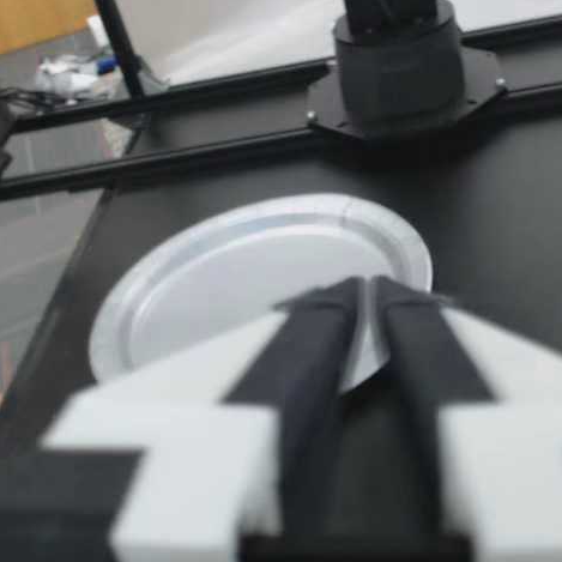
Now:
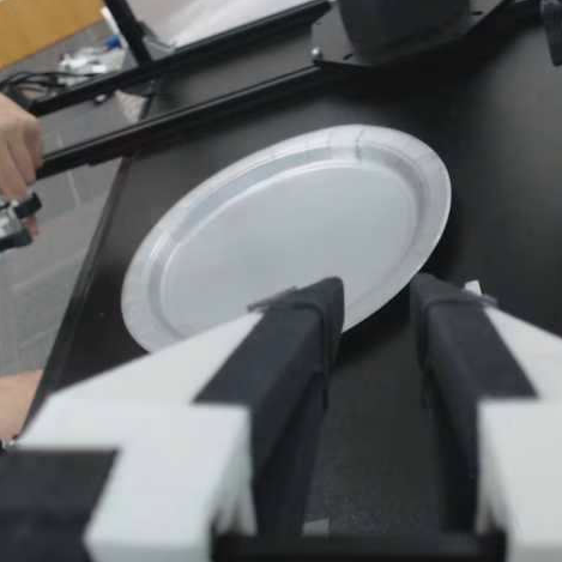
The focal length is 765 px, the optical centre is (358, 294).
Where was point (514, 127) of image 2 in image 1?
[497, 221]
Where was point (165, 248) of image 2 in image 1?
[141, 293]
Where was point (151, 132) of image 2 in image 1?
[137, 168]
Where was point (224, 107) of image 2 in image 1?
[214, 154]
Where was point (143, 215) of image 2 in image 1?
[120, 253]
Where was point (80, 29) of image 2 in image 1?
[63, 34]
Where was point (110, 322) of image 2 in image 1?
[76, 363]
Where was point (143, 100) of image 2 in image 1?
[130, 132]
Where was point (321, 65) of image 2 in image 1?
[315, 129]
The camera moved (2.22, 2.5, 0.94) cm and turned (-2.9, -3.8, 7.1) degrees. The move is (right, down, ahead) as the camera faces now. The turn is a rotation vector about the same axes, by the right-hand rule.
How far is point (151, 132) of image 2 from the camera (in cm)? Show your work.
Match in image 1: (137, 168)
Lens distortion: small
With the camera's turn undone = (137, 168) rotated by (2.9, 3.8, -7.1) degrees = (173, 156)
Disparity in y = 156 - 132 = 24 px
Pixels from centre = 156 - 294 = -138 px
Depth = (focal length * move down - pixels from centre * move ahead) / disparity = (765 * 2.5 - (-138) * 0.94) / 24 = (1912.5 - (-129.72)) / 24 = 2042.22 / 24 = 85.1 cm
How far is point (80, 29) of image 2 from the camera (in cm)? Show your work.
Match in image 1: (63, 34)
Lens distortion: small
With the camera's turn undone = (63, 34) rotated by (2.9, 3.8, -7.1) degrees = (84, 32)
Disparity in x = 84 - 80 = 4 px, too small to triangulate
Depth by eye ~ 504.3 cm
